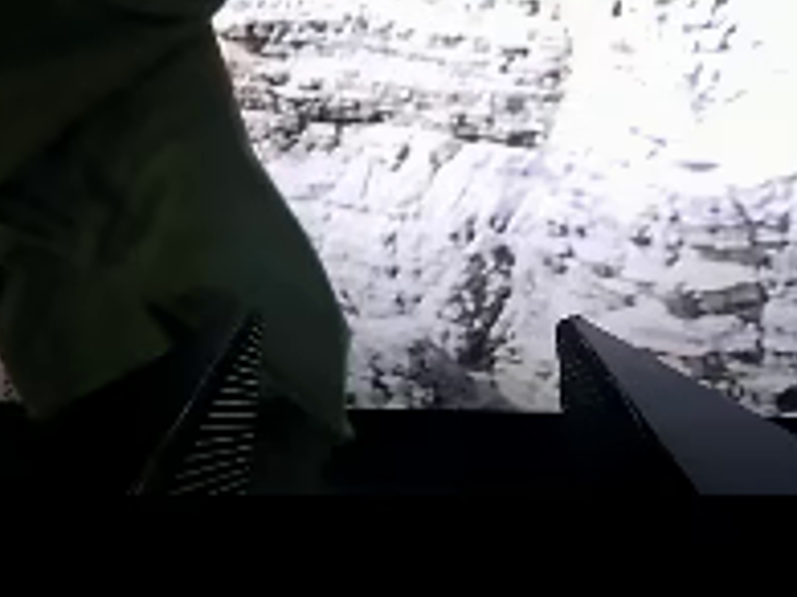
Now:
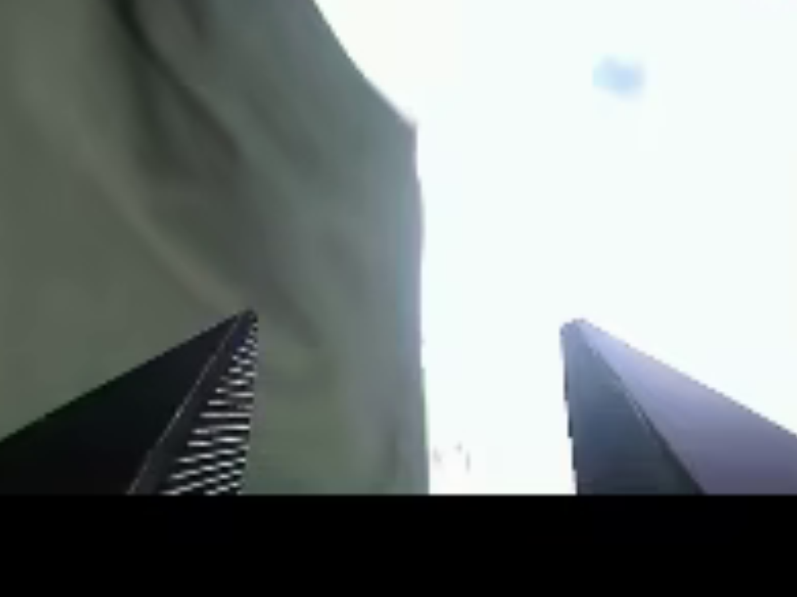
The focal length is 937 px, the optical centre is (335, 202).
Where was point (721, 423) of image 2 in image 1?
on the gripper
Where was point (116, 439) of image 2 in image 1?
on the gripper
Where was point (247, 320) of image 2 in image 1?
on the gripper
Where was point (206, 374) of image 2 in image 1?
on the gripper
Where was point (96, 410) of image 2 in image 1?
on the gripper
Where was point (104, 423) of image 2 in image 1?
on the gripper
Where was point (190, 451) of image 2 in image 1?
on the gripper
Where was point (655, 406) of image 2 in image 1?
on the gripper
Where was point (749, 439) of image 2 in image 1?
on the gripper
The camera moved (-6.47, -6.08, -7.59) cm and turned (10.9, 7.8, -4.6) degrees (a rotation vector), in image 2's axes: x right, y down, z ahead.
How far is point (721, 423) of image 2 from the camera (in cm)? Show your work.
Same point in image 1: it moves with the camera, so can't triangulate
Depth ≈ 11.6 cm
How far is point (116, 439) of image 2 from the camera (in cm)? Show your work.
Same point in image 1: it moves with the camera, so can't triangulate
Depth ≈ 11.1 cm
